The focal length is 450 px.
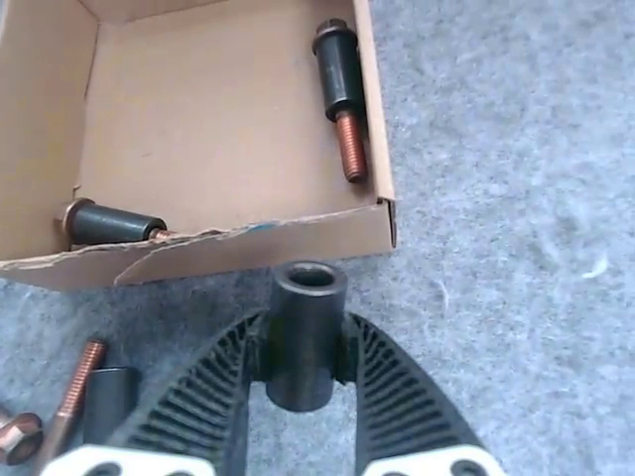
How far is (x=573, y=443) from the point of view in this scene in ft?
0.487

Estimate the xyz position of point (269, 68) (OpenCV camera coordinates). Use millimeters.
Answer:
(-29, -83, 219)

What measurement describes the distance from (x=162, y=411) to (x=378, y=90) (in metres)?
0.111

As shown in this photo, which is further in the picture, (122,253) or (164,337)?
(164,337)

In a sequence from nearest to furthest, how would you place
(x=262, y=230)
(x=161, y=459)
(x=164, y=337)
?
(x=161, y=459), (x=262, y=230), (x=164, y=337)

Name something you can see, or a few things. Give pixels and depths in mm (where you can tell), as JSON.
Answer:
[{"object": "black sleeve", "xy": [305, 289]}, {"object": "cardboard box", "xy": [248, 246], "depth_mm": 155}]

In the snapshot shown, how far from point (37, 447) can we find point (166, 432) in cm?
13.8

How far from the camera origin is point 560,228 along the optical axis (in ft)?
0.563

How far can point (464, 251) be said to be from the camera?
0.175 metres

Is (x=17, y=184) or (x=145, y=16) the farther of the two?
(x=145, y=16)

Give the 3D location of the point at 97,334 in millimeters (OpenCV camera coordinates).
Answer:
(-98, 41, 191)

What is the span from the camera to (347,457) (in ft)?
0.520

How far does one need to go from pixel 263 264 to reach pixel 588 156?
0.450 ft

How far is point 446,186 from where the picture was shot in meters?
0.185

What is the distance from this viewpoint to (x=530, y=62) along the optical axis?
19.7 cm

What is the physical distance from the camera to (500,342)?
0.533 ft

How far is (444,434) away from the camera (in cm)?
8.2

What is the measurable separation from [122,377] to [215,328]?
0.124 ft
